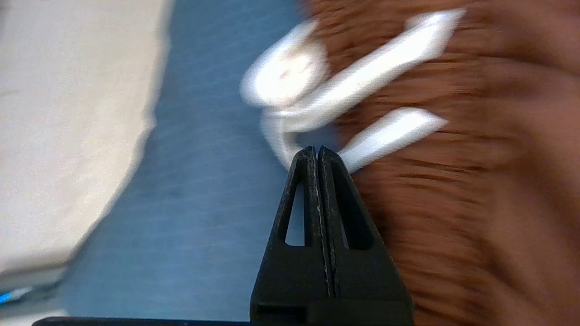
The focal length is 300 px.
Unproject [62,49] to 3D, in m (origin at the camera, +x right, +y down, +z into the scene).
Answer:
(-0.655, -0.338, 0.836)

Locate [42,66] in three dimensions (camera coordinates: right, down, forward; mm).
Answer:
(-709, -288, 833)

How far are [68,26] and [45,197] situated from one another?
49.4 centimetres

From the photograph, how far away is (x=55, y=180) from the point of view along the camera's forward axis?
82.3 centimetres

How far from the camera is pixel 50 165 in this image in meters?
0.82

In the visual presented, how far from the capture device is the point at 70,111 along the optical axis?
32.70 inches

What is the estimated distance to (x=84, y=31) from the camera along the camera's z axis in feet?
2.75

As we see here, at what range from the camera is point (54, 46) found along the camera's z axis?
0.84 metres

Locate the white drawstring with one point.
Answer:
[363, 77]

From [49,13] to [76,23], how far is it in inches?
3.23

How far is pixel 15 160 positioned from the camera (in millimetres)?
823

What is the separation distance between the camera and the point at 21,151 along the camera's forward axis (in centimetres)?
82.4

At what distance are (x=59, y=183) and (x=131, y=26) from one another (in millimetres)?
490

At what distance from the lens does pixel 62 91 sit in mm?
832
